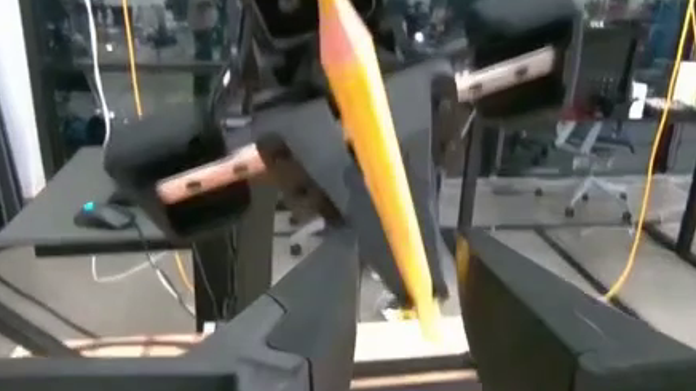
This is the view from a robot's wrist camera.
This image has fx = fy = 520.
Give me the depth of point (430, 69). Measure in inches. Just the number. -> 8.3
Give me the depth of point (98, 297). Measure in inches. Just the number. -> 97.6
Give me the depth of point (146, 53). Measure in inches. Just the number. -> 132.3
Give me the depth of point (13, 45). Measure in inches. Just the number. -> 128.2
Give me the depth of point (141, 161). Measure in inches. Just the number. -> 7.8
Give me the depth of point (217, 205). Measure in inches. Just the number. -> 8.6
